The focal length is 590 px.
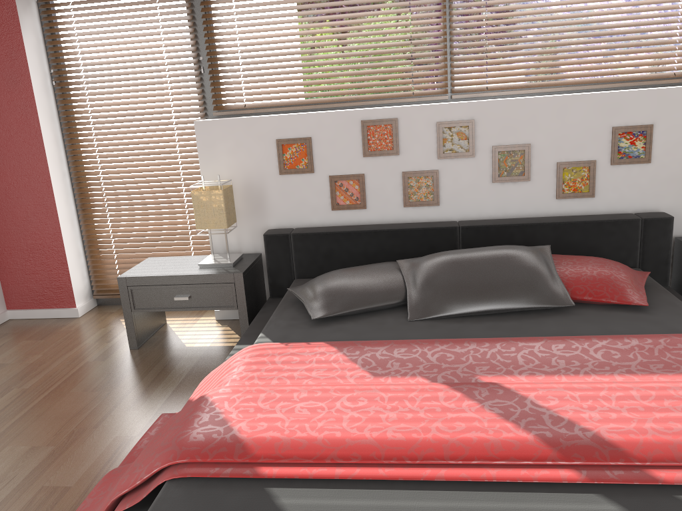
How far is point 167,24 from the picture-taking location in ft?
11.5

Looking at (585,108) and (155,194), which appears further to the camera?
(155,194)

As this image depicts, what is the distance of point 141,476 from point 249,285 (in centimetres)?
160

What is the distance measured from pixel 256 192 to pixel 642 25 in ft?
7.56

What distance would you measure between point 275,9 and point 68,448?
2.53m

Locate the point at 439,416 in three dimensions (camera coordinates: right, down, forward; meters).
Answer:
(0.29, 0.47, 1.71)

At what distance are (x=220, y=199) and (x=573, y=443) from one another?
7.14ft

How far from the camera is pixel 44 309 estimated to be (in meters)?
3.90

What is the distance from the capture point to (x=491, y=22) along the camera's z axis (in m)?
3.29

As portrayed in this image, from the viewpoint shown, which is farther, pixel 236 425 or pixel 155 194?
pixel 155 194

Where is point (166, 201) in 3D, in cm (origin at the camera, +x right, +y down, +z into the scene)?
(-112, -35, 380)

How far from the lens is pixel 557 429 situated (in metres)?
1.60

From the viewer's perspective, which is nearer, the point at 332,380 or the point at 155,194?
the point at 332,380

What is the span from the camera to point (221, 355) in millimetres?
3122

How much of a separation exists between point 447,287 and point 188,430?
51.3 inches

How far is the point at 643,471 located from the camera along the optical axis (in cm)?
146

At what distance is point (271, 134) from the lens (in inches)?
131

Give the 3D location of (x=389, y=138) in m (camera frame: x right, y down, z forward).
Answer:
(0.27, -0.64, 3.24)

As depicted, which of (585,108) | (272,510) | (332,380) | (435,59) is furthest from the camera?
(435,59)

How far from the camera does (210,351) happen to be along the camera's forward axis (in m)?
3.18

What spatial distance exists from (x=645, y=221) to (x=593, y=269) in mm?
597

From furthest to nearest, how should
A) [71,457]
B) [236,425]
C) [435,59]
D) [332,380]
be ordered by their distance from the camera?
[435,59] → [71,457] → [332,380] → [236,425]

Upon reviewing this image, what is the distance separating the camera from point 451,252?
2749 mm
